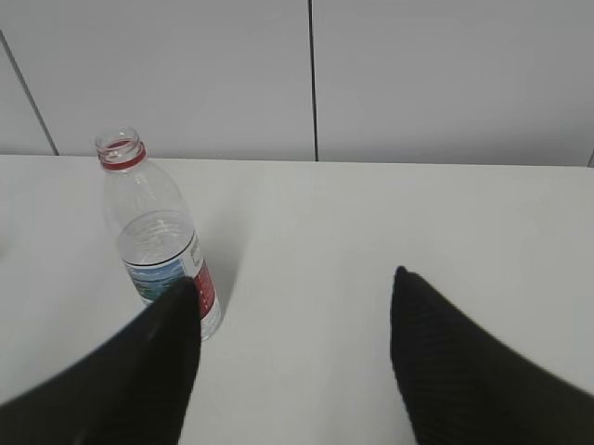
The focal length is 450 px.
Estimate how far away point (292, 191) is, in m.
0.60
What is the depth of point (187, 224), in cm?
37.5
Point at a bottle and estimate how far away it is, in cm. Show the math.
Position in the image: (156, 237)
Edge pixels: (118, 248), (193, 223)
Apparent size = √((193 - 118)² + (248 - 223)²) = 79 px
Real size ≈ 6.0 cm
Depth = focal length · real size / apparent size = 450 · 6.0 / 79 = 34.2 cm
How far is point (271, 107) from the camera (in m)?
0.61
